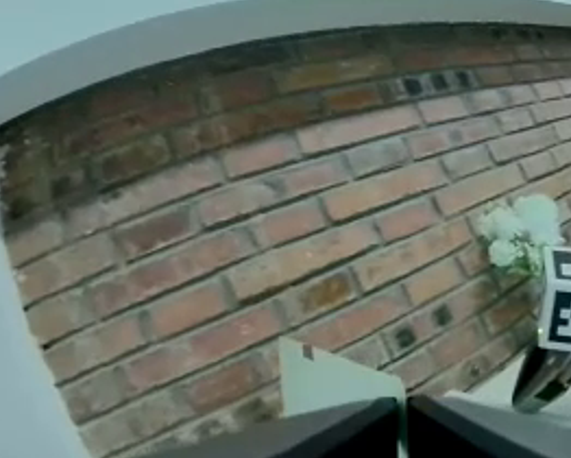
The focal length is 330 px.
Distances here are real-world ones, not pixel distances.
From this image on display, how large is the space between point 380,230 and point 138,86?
45.4cm

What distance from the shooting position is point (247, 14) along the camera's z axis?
42.5 cm

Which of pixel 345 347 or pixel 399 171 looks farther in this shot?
pixel 399 171

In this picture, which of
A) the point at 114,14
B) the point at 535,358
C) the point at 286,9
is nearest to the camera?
the point at 535,358

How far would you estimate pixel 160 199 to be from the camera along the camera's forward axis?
498mm

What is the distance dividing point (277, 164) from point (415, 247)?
0.853 ft

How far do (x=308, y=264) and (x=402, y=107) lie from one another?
1.093 ft

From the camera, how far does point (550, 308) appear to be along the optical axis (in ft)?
0.701

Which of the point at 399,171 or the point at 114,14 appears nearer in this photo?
the point at 114,14

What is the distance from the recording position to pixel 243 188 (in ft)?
1.672

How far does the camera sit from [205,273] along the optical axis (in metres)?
0.485

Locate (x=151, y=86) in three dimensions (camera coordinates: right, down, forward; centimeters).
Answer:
(-22.3, -22.4, 52.3)

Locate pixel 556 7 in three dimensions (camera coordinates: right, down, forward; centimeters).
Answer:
(59.1, -54.3, 51.2)

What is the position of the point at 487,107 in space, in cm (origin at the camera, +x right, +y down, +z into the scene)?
(40.8, -26.3, 57.9)

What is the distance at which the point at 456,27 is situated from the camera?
60.5cm

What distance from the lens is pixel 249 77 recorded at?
0.539 metres

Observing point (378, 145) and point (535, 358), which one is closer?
point (535, 358)

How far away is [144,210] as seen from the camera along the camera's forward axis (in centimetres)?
49.4

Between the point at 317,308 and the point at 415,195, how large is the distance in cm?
25.2

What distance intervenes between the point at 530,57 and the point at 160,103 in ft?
2.755

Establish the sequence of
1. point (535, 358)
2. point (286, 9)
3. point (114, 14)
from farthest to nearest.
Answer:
point (286, 9) → point (114, 14) → point (535, 358)

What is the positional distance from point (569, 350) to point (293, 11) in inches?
21.46

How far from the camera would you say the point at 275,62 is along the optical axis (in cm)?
54.8
